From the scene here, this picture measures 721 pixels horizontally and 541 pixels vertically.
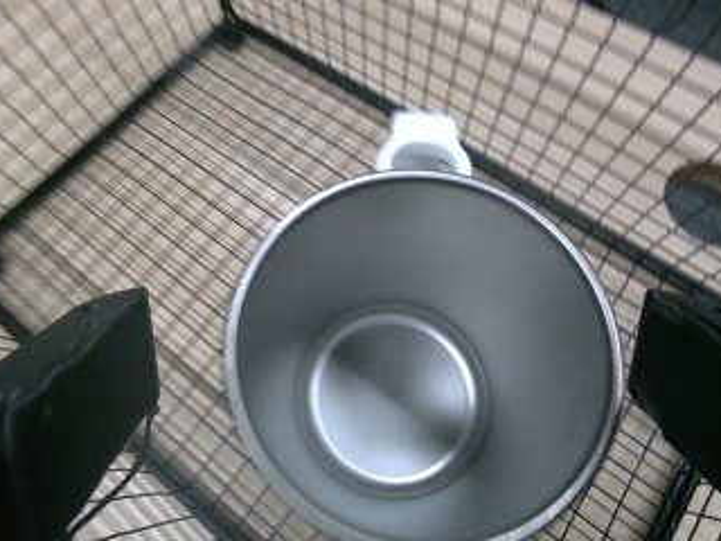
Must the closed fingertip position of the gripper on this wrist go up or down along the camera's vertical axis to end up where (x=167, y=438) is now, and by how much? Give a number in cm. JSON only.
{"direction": "down", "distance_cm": 6.4}

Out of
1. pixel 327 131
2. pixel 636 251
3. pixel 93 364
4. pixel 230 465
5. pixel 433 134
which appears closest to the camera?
pixel 93 364

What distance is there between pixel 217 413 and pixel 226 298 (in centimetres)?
5.2

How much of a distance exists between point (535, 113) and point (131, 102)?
22.3 centimetres

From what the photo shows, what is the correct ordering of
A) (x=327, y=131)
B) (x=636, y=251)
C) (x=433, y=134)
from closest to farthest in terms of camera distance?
(x=433, y=134) → (x=636, y=251) → (x=327, y=131)

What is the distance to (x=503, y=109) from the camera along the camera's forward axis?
26.7cm

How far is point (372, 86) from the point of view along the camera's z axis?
0.27 meters

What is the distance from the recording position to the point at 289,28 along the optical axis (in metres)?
0.29

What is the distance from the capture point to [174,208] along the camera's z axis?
0.803 feet

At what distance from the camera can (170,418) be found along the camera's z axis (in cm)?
20.7

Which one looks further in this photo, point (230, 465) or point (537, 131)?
point (537, 131)

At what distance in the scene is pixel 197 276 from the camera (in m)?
0.23

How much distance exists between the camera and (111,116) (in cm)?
26.8

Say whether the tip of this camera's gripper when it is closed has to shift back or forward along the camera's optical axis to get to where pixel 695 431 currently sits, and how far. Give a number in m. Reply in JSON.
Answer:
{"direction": "back", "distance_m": 0.037}

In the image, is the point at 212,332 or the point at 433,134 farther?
the point at 212,332

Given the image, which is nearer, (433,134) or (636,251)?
(433,134)

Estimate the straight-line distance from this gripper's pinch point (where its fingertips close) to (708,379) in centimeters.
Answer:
6.1

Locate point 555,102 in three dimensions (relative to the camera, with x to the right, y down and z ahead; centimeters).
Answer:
(10.6, -9.2, 26.9)

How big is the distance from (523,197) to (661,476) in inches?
5.25

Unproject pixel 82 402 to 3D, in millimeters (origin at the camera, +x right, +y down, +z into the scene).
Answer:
(-37, 18, 64)

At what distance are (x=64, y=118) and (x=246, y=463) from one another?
0.20 meters

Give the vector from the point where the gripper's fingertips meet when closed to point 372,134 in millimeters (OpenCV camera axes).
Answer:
(0, -79, 147)

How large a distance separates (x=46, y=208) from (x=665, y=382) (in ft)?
0.90

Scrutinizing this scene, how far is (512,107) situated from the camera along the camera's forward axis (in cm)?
26.8

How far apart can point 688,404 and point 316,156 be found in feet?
0.69

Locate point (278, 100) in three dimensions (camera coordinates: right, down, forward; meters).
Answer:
(-0.046, -0.095, 0.271)

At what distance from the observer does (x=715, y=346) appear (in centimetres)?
7.0
